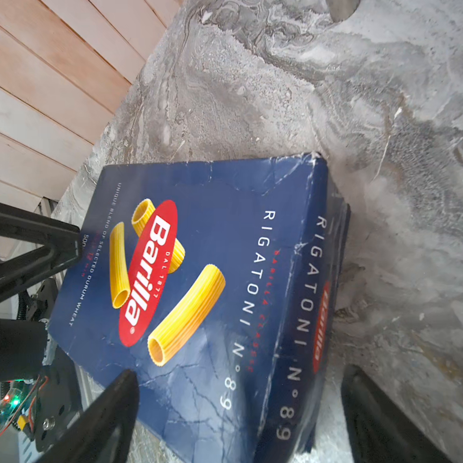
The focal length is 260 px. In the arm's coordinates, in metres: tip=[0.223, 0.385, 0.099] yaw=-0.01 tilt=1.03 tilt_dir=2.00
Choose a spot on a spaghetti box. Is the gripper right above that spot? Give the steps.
Spaghetti box: pixel (197, 298)
Spot straight below the gripper: (258, 379)
Offset right in the picture ≈ -0.034 m
Offset up in the picture ≈ 0.035 m
Picture right, in the arm's axes = (cos(yaw), sin(yaw)) = (cos(-0.01), sin(-0.01)) = (1.000, -0.010)
Picture up, in the arm's axes = (-sin(yaw), cos(yaw)) = (0.010, 1.000)
Move = offset right × picture right + offset up × picture up = -0.034 × (1.000, -0.010) + 0.035 × (0.010, 1.000) = (-0.034, 0.035) m
New position = tip + move = (0.223, 0.385) + (-0.034, 0.035) = (0.189, 0.420) m
Distance to move = √((-0.034)² + 0.035²) = 0.049 m
Lined up (within 0.02 m)? 0.049 ≥ 0.02, so no
